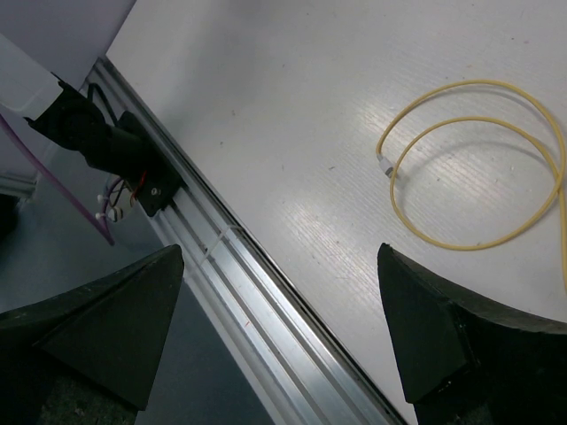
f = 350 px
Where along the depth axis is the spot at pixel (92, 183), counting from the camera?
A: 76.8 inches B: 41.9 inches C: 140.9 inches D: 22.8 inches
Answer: D
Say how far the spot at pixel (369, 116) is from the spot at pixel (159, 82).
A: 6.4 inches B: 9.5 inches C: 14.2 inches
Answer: C
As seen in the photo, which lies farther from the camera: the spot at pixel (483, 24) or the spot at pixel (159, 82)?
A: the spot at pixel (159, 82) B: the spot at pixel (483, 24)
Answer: A
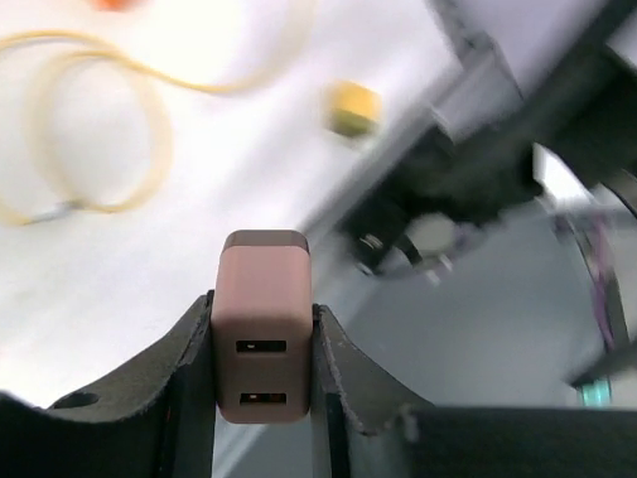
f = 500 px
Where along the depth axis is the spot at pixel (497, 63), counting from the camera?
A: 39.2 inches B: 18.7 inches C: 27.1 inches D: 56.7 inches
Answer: C
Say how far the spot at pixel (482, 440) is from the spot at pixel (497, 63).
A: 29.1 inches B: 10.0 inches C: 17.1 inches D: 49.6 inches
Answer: A
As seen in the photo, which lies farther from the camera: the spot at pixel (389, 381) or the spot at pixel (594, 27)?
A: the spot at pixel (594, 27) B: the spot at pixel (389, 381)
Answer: A
